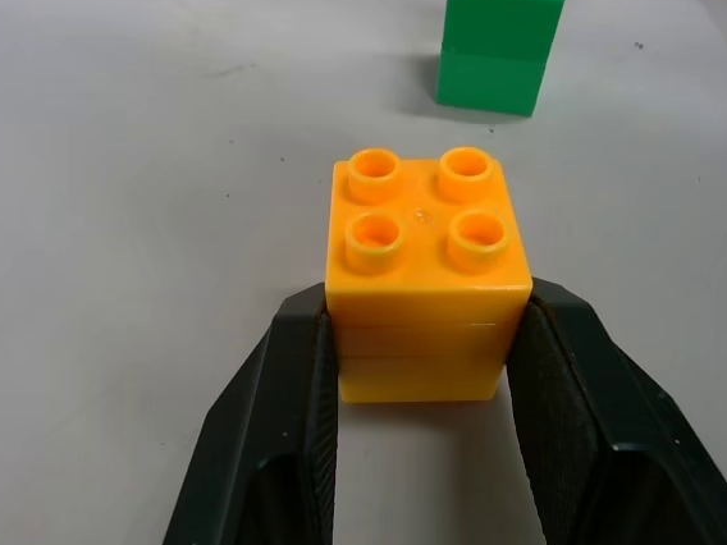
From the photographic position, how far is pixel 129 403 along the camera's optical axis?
10.3 cm

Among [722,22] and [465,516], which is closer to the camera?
[465,516]

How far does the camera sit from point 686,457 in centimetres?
5.9

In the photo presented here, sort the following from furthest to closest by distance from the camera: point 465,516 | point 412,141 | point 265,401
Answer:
1. point 412,141
2. point 465,516
3. point 265,401

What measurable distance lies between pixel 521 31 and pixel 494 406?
0.103 metres

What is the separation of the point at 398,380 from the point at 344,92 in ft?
0.357

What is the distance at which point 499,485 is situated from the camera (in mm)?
87

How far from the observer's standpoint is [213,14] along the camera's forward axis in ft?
0.673

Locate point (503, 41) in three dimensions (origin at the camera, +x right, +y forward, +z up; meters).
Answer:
(0.039, 0.140, 0.065)

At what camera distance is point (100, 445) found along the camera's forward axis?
9.9 centimetres

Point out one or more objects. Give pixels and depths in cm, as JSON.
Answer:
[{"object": "yellow-orange cube", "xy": [426, 268], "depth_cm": 8.1}]

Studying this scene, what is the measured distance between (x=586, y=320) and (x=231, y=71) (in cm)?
15.5

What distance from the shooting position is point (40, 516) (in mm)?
92

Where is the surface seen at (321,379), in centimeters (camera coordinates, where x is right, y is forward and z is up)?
(-0.6, 7.1, -1.5)

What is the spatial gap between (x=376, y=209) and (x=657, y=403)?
4.9cm

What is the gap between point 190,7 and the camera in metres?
0.210

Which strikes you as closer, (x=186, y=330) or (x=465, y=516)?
(x=465, y=516)

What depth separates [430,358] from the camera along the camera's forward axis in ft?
0.304
